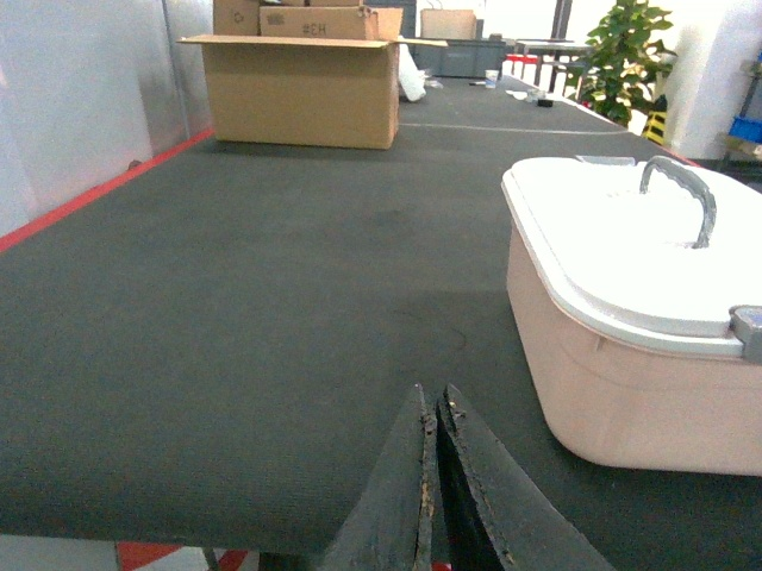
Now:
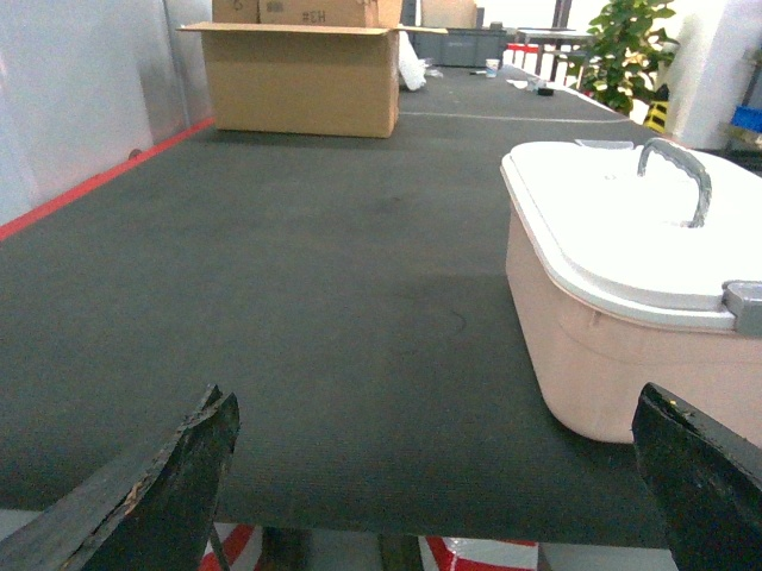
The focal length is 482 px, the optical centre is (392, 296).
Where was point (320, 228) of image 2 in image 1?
[320, 242]
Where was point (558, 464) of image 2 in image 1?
[562, 489]
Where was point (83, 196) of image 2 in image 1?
[82, 209]
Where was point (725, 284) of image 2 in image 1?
[732, 310]
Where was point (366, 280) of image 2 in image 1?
[365, 295]
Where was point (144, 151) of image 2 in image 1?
[143, 162]
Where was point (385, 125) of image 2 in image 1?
[385, 137]
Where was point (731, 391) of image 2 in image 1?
[739, 418]
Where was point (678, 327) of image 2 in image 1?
[684, 355]
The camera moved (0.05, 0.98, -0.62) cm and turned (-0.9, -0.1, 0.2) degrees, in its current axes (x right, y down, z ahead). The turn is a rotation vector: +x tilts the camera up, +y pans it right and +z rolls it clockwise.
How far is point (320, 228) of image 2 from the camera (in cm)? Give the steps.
Match in image 1: (320, 242)
Lens distortion: small
Without the rotation = (320, 242) rotated by (0.9, 0.1, -0.2) degrees = (321, 235)
Parallax in y = 235 - 228 = 7 px, too small to triangulate
Depth ≈ 72.7 cm
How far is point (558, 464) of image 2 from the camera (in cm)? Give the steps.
Match in image 1: (562, 489)
Lens distortion: small
Without the rotation = (562, 489) rotated by (0.9, 0.1, -0.2) degrees = (563, 480)
Parallax in y = 480 - 464 = 16 px
Pixels from centre = 480 - 296 = 184 px
Depth = (focal length × move down - pixels from centre × move ahead) / parallax = (482 × 0.98 - 184 × (-0.62)) / 16 = (472.36 - (-114.08)) / 16 = 586.44 / 16 = 36.7 cm
